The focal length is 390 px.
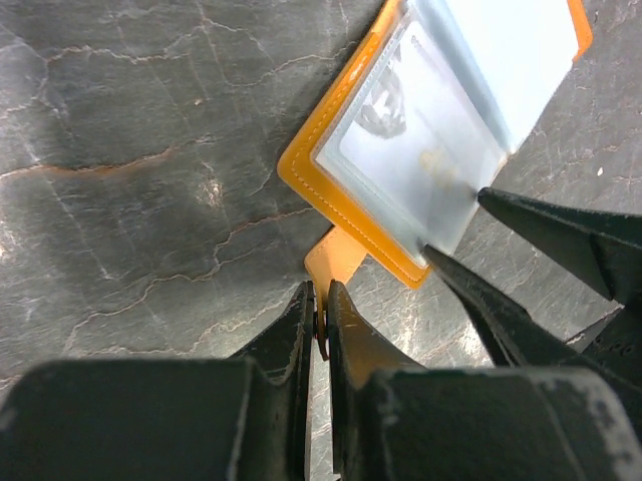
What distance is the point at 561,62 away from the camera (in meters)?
0.191

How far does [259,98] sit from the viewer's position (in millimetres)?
124

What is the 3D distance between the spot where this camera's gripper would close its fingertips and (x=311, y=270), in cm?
1.2

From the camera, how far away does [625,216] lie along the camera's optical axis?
134 millimetres

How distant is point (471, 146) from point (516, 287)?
125 millimetres

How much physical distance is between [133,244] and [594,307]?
15.21 inches

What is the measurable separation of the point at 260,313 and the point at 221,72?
85mm

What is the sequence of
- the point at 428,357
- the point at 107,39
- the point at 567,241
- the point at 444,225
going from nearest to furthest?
the point at 107,39
the point at 567,241
the point at 444,225
the point at 428,357

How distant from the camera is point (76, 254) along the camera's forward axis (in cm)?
10.9

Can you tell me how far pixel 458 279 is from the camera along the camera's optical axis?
0.160m

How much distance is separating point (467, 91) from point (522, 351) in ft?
0.344

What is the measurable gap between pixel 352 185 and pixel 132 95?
0.247 ft

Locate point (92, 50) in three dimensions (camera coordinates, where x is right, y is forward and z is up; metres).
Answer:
(-0.058, 0.097, 0.048)

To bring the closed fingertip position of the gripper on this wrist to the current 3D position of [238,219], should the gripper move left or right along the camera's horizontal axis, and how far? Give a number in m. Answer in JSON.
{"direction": "left", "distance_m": 0.028}

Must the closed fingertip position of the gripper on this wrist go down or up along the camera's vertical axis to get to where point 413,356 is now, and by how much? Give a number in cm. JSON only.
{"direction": "down", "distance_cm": 4.4}

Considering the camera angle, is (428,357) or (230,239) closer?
(230,239)

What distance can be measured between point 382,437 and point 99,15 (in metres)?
0.113

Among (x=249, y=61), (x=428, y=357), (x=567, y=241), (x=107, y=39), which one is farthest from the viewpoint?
(x=428, y=357)

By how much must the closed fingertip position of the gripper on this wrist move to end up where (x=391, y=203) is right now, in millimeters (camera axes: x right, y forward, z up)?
(28, 8, 35)

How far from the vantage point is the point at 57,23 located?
92mm

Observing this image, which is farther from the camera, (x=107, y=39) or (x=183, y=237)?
(x=183, y=237)

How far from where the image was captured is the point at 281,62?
12.4 cm

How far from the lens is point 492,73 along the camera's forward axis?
0.545ft

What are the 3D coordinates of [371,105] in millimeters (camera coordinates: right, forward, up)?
(16, 138, 48)

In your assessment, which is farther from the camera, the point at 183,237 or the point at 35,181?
the point at 183,237

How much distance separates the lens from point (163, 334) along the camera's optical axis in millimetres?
131

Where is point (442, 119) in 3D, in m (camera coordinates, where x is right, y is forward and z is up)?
(0.047, 0.159, 0.050)
